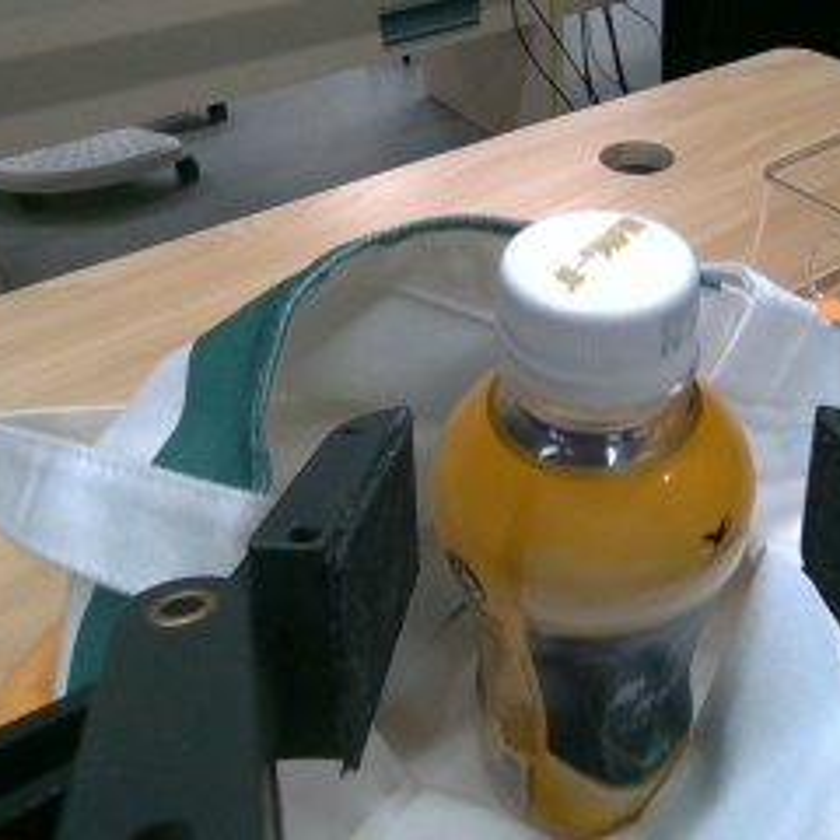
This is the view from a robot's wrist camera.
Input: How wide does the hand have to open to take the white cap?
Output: Approx. 3 cm.
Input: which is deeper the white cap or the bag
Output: The bag.
